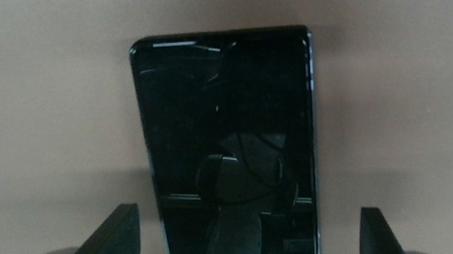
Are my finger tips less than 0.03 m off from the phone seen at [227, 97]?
no

